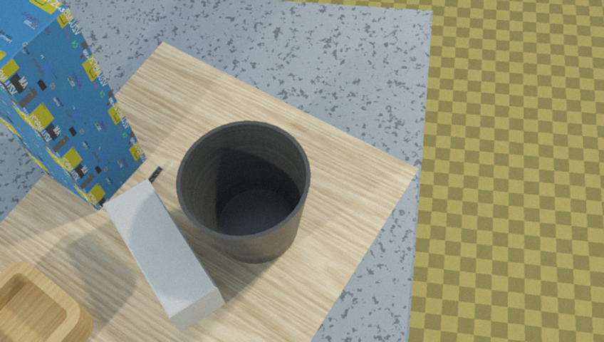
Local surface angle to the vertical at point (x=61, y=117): 0°
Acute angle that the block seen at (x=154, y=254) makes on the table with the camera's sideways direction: 56°
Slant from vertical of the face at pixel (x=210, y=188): 10°
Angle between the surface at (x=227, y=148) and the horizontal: 80°
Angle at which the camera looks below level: 61°
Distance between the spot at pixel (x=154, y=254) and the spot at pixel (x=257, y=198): 9 cm
